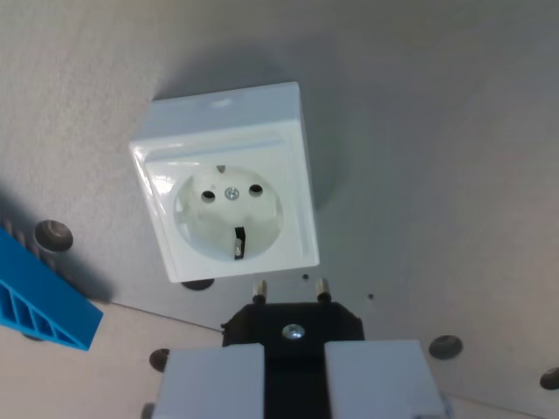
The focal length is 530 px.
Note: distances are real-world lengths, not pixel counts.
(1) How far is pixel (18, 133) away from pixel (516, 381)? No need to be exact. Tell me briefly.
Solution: About 0.29 m, straight-line.
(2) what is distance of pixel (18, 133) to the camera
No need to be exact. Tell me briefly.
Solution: Depth: 0.23 m.
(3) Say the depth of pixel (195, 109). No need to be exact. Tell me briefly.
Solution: Approximately 0.21 m.
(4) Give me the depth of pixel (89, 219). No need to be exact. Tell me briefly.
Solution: 0.25 m from the camera.
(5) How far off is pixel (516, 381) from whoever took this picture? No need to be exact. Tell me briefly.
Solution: About 0.30 m.
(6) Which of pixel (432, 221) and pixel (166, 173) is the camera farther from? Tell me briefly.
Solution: Farther: pixel (432, 221)
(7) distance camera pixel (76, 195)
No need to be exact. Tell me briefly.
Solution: 0.25 m from the camera.
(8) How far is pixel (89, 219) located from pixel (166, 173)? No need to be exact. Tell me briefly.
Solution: Best guess: 0.08 m.
